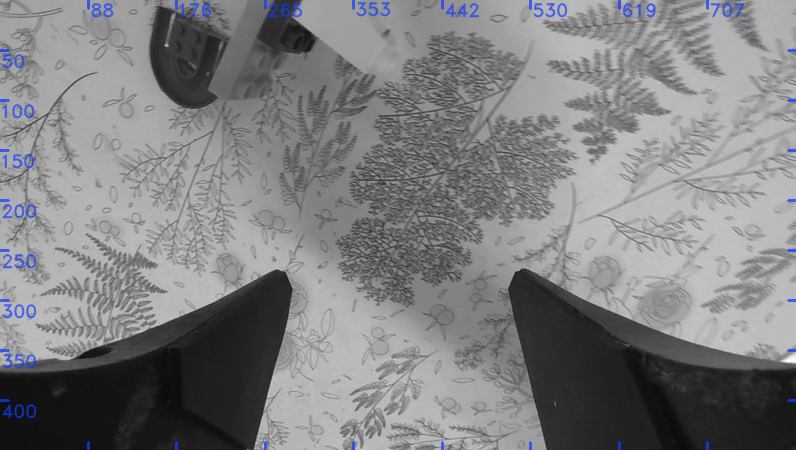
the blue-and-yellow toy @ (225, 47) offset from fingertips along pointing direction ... 10.9 cm
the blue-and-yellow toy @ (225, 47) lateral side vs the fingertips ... Left
